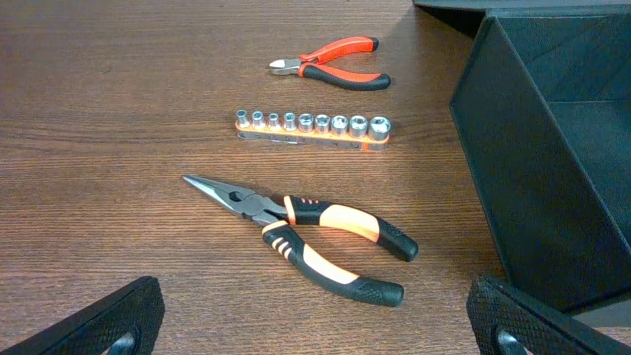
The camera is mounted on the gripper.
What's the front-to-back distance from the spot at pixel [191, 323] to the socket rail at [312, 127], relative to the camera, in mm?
Approx. 65 mm

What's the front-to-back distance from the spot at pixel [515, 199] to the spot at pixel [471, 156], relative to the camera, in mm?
Approx. 50 mm

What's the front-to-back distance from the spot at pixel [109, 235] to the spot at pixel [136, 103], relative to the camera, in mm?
Approx. 71 mm

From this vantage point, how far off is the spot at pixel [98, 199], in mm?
Approx. 236 mm

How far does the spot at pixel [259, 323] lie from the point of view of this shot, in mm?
Approx. 188 mm

